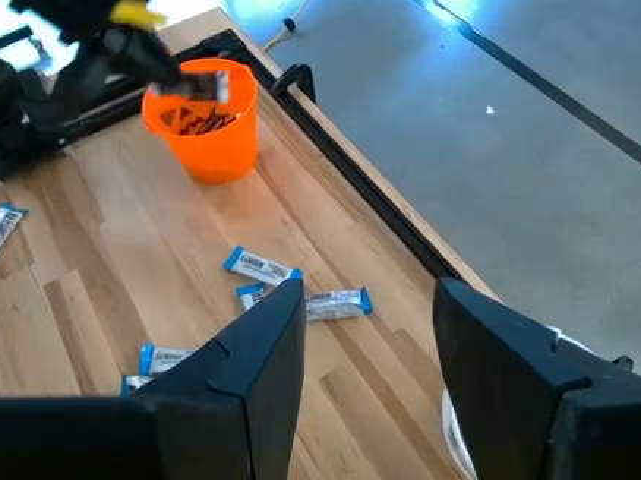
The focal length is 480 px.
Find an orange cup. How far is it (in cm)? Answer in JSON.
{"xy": [215, 155], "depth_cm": 61.2}
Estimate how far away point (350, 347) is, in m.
0.535
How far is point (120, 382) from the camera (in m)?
0.521
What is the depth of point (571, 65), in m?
2.070
